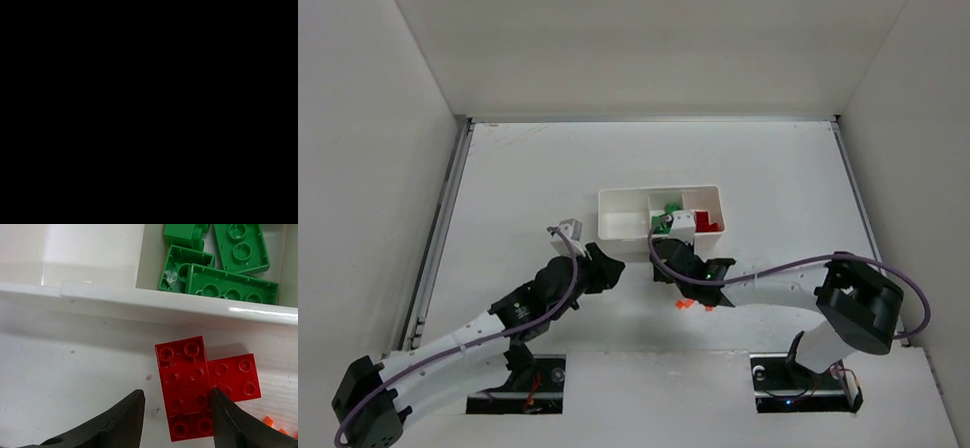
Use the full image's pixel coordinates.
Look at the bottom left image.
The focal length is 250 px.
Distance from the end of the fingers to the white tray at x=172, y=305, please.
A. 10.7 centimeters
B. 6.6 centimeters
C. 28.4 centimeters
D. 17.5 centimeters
B. 6.6 centimeters
